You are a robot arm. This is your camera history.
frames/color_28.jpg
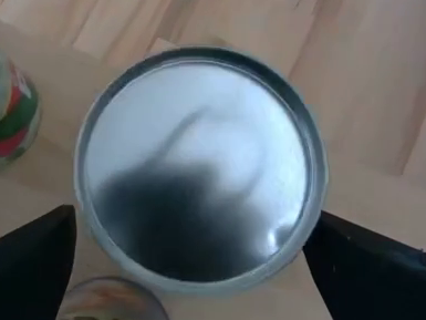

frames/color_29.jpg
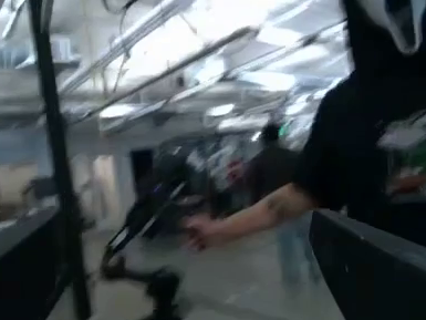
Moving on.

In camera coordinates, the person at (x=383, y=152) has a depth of 21.3 inches.
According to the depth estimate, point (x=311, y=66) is 172.9 inches from the camera.
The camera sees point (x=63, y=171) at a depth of 30.7 inches.
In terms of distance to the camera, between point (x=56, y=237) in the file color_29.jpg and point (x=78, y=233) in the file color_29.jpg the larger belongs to point (x=78, y=233) in the file color_29.jpg.
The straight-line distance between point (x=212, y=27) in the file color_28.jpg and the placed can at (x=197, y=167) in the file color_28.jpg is 12.1 inches.
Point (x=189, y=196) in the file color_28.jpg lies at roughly 3.6 inches from the camera.
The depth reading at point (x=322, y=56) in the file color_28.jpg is 15.0 inches.
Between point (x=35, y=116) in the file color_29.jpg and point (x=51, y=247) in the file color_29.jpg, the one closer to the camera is point (x=51, y=247) in the file color_29.jpg.
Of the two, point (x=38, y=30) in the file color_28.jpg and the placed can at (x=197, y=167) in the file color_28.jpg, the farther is point (x=38, y=30) in the file color_28.jpg.
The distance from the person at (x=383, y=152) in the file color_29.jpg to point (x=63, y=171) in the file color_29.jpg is 24.7 inches.
